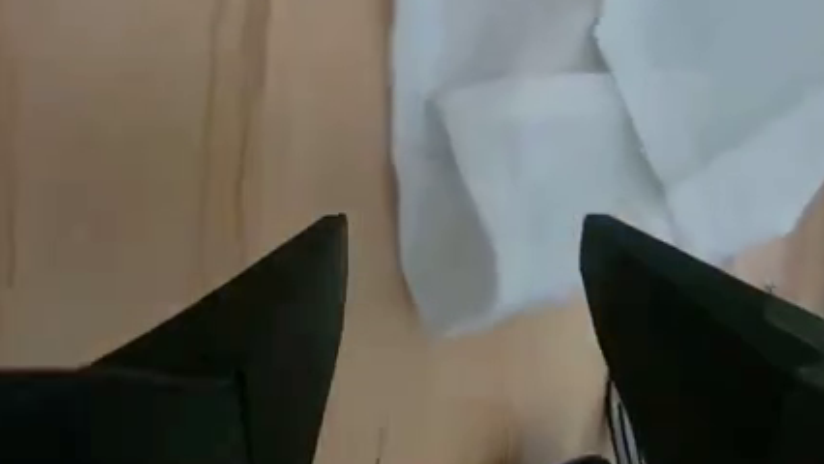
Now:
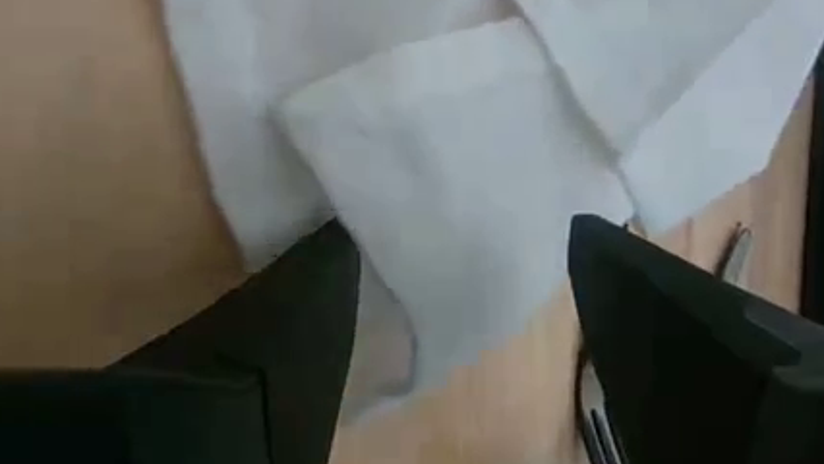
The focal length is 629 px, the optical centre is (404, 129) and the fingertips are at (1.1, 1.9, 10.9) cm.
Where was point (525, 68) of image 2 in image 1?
[603, 112]
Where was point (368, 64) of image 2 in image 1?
[499, 84]
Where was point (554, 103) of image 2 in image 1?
[627, 140]
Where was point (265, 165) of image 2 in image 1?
[426, 141]
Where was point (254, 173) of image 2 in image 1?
[418, 145]
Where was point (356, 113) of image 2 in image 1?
[486, 116]
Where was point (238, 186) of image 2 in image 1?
[407, 153]
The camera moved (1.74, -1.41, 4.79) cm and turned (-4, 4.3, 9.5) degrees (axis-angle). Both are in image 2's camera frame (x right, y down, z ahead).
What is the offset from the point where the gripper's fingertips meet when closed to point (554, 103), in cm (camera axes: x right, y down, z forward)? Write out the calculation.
Same point in image 1: (627, 140)
Lens distortion: small
With the camera's turn undone = (627, 140) rotated by (4, -4.3, -9.5) degrees = (571, 64)
Disparity in y = 64 - 103 = -39 px
Pixels from centre = 64 - 129 = -65 px
Depth = (focal length * move down - pixels from centre * move ahead) / disparity = (629 * (-1.41) - (-65) * 4.79) / (-39) = (-886.89 - (-311.35)) / (-39) = -575.54 / (-39) = 14.8 cm
Right of the camera = (x - centre x) * depth / focal length = (554 - 404) * 14.8 / 629 = 3.5 cm
Down from the camera = (y - centre y) * depth / focal length = (103 - 129) * 14.8 / 629 = -0.6 cm
Offset = (right, down, depth) - fingertips = (3.5, -0.6, 14.8) - (1.1, 1.9, 10.9) = (2.4, -2.5, 3.9) cm
If I closed now, would that point be between the fingertips? no
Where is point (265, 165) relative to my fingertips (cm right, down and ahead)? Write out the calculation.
Same point in image 1: (426, 141)
Lens distortion: small
With the camera's turn undone = (426, 141) rotated by (4, -4.3, -9.5) degrees = (377, 97)
Disparity in x = 377 - 265 = 112 px
Pixels from centre = 377 - 404 = -27 px
Depth = (focal length * move right - pixels from centre * move ahead) / disparity = (629 * 1.74 - (-27) * 4.79) / 112 = (1094.46 - (-129.33)) / 112 = 1223.79 / 112 = 10.9 cm
Right of the camera = (x - centre x) * depth / focal length = (265 - 404) * 10.9 / 629 = -2.4 cm
Down from the camera = (y - centre y) * depth / focal length = (165 - 129) * 10.9 / 629 = 0.6 cm
Offset = (right, down, depth) - fingertips = (-2.4, 0.6, 10.9) - (1.1, 1.9, 10.9) = (-3.5, -1.3, 0.0) cm
If I closed now, would that point be between the fingertips? maybe
